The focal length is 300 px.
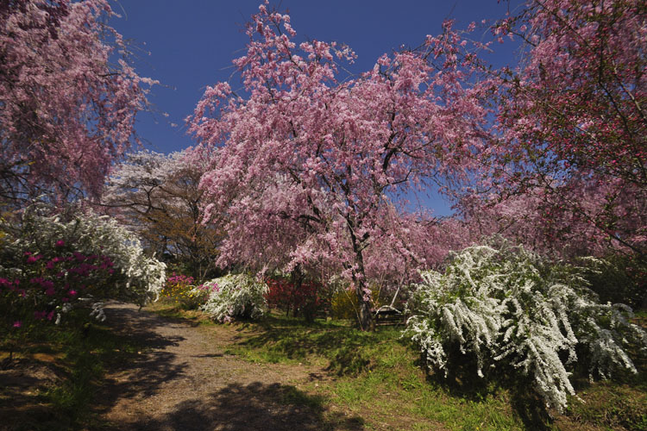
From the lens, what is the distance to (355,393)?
5516mm

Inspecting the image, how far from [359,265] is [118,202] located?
26.9 metres

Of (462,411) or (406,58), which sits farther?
(406,58)

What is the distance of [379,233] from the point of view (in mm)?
7863

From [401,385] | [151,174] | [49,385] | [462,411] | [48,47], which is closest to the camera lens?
[49,385]

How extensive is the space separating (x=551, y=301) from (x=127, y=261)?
911 cm

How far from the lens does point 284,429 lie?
165 inches

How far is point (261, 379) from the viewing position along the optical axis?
6.29 m

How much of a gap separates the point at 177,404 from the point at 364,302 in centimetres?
573

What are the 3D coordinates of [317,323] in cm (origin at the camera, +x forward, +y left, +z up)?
(1314, 29, -478)

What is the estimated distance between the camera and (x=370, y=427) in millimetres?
4332

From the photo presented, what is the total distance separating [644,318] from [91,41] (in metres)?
16.4

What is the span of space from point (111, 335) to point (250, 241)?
4.22 meters

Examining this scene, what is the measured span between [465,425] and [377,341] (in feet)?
9.62

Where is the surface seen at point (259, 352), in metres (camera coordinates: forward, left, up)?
(8.34, 1.80, -3.84)

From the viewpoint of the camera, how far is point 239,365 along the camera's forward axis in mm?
7129

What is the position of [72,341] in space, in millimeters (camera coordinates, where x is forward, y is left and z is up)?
(5988, 5065, -2545)

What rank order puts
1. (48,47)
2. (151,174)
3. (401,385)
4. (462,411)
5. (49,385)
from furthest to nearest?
1. (151,174)
2. (48,47)
3. (401,385)
4. (462,411)
5. (49,385)

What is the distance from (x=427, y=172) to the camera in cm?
962

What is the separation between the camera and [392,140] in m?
9.07

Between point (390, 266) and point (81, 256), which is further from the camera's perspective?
point (390, 266)

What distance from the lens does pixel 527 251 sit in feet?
22.2

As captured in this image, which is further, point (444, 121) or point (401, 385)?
point (444, 121)
